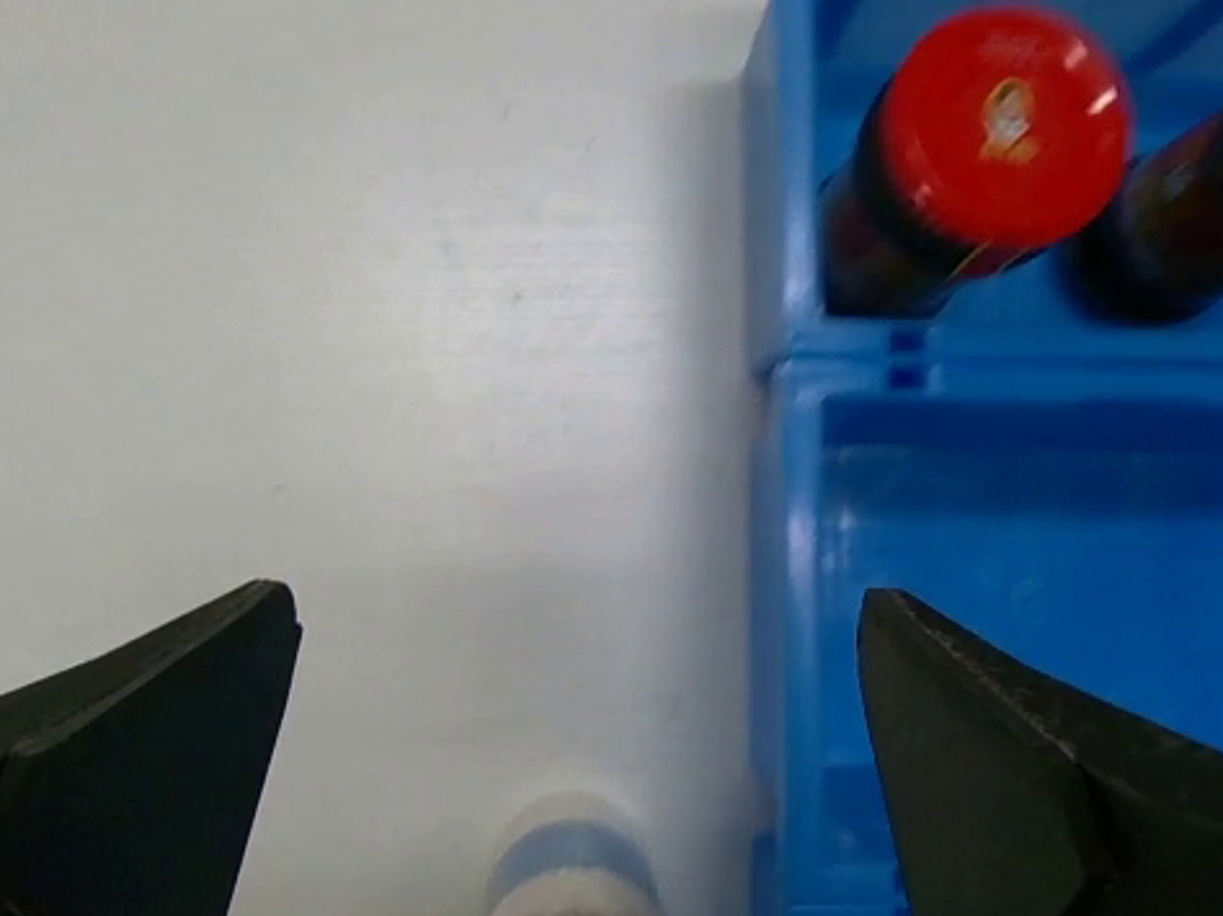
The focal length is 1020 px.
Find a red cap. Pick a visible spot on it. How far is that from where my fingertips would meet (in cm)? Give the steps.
Where the fingertips would meet: pixel (571, 609), depth ≈ 14.9 cm
Red cap: pixel (1007, 109), depth ≈ 26.2 cm
Forward = object depth - fingertip depth = 26.2 - 14.9 = 11.3 cm
Right of the fingertips ≈ 11.0 cm
Down from the fingertips ≈ -11.7 cm
Straight-line distance = √(forward² + right² + down²) = √(11.3² + 11.0² + (-11.7)²) = 19.6 cm
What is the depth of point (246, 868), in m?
0.377
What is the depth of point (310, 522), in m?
0.385
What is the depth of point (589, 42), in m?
0.399
